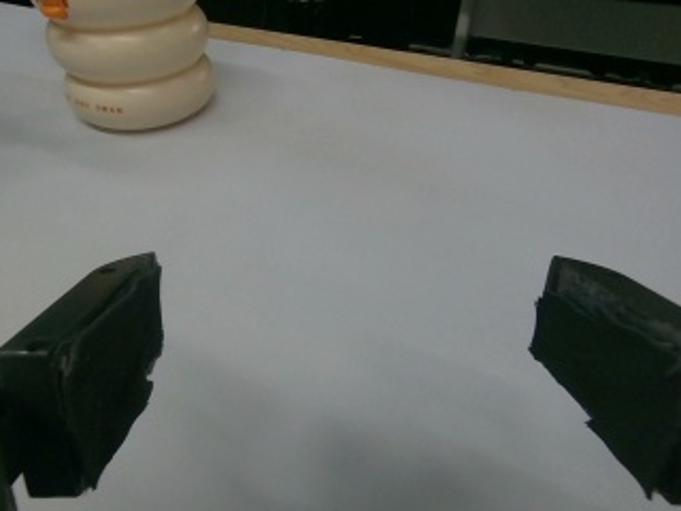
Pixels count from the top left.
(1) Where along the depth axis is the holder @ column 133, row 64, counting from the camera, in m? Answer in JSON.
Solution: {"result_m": 0.265}
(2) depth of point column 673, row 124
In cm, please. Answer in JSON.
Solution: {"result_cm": 33.0}
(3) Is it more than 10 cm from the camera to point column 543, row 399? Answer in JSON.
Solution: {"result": true}
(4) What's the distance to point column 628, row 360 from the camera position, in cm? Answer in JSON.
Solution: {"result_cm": 7.6}
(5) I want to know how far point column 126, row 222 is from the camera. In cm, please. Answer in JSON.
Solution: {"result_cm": 23.1}
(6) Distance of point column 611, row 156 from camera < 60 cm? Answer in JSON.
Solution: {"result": true}
